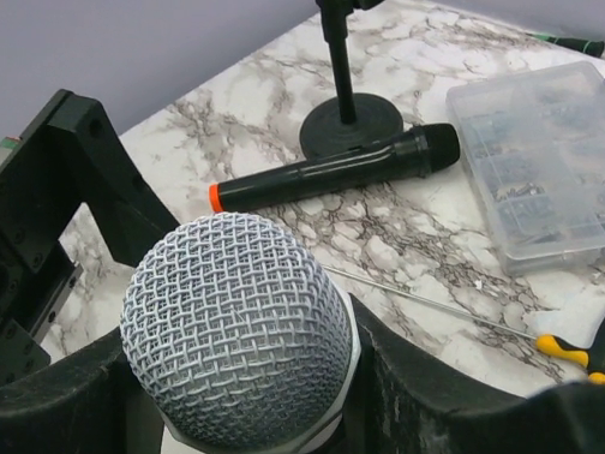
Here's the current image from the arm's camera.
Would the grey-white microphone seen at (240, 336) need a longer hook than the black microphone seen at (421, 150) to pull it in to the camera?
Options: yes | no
no
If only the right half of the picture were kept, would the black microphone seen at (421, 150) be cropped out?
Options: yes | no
no
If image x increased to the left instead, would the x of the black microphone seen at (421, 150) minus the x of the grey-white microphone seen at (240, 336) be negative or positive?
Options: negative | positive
negative
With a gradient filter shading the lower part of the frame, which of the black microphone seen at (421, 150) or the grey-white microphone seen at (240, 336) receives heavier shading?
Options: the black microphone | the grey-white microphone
the grey-white microphone
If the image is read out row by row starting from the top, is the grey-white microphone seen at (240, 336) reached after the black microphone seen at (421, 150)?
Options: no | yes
yes
